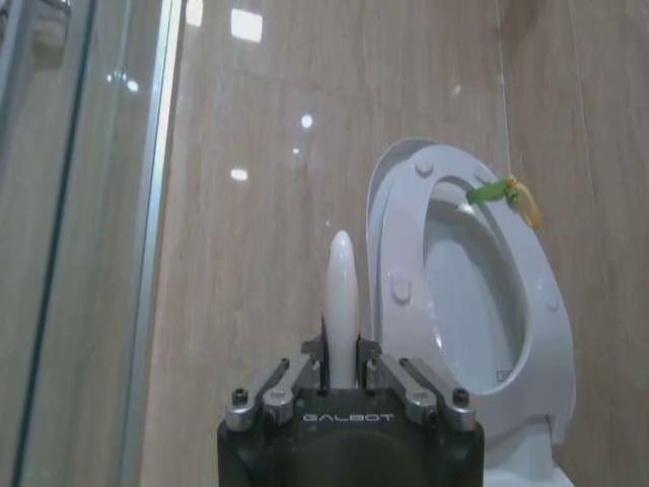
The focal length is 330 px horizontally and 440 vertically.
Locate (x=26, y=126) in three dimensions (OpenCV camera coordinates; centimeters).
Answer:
(-64.8, -19.6, 71.1)

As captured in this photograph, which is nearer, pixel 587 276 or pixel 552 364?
pixel 552 364

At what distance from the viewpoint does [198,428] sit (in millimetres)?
766

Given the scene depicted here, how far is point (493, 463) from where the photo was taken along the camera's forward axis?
57.9 centimetres

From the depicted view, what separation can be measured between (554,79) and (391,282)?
0.872 meters

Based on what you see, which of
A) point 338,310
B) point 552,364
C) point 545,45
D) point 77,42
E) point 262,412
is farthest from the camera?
point 545,45

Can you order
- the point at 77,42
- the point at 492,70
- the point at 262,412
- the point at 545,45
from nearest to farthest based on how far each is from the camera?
the point at 262,412
the point at 77,42
the point at 545,45
the point at 492,70

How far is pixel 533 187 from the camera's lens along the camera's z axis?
1060mm

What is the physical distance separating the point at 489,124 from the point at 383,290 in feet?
2.905

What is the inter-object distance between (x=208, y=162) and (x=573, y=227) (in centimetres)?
103.1

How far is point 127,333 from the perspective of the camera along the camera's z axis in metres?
0.726

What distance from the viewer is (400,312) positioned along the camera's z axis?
1.737ft

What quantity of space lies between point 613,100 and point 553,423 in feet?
2.189

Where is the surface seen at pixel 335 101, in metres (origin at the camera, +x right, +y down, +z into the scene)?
(0.025, -0.334, 1.009)

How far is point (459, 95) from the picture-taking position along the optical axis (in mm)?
1150

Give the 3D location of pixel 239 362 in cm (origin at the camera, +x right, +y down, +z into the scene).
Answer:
(-21.6, 21.4, 81.4)

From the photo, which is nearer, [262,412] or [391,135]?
[262,412]

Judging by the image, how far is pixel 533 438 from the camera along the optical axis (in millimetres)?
589

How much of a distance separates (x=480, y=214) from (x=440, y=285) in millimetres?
134

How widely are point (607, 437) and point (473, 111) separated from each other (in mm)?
816

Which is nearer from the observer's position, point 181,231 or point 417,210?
point 417,210

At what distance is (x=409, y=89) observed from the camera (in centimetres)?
109.2

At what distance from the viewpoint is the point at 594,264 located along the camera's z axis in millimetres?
864
